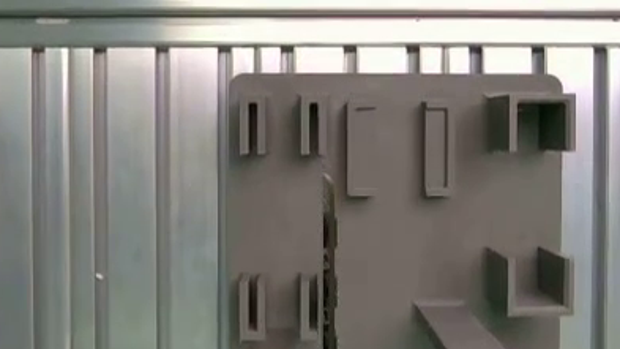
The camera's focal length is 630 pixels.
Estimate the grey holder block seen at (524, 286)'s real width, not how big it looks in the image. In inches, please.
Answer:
2.0 inches
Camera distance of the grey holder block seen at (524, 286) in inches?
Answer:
15.1 inches
